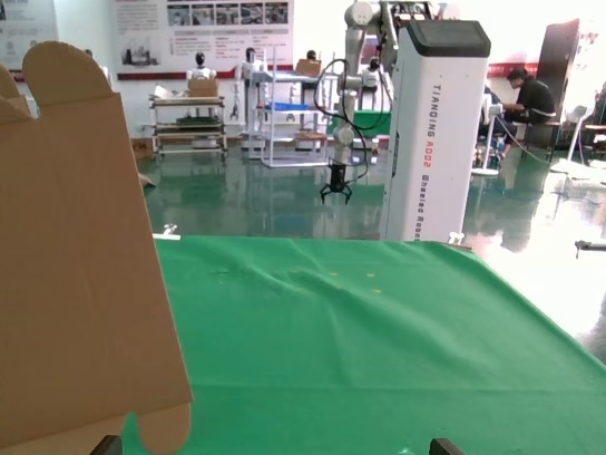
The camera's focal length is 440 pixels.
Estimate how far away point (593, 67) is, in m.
4.22
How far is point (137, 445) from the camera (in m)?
0.36
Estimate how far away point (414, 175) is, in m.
1.77
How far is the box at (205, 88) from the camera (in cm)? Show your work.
Physical span: about 32.7 cm
Edges: (188, 88), (218, 88)
Span in pixels = 218 - 188 = 30 px
Distance from the camera = focal length * physical span / span in pixels = 440 * 32.7 / 30 = 479.6 cm
